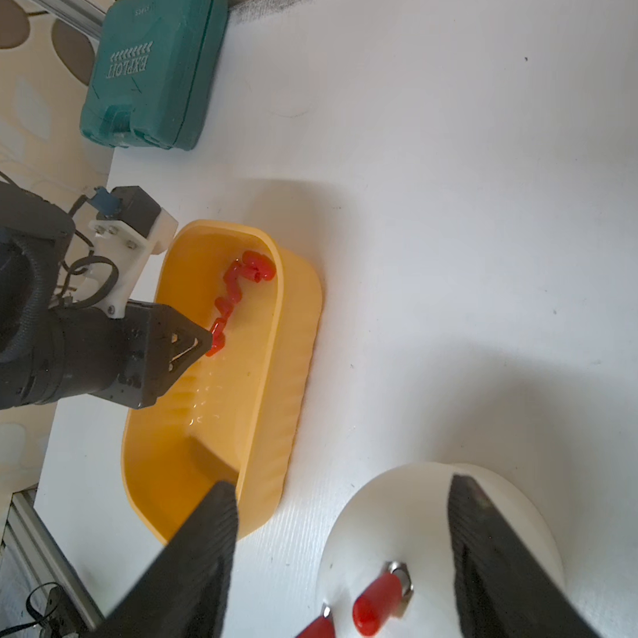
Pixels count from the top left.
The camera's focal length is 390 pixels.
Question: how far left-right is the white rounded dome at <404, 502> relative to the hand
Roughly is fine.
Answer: Right: 3cm

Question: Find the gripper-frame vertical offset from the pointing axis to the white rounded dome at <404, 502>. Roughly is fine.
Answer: Down: 8cm

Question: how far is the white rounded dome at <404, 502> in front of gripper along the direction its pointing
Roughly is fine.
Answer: 6cm

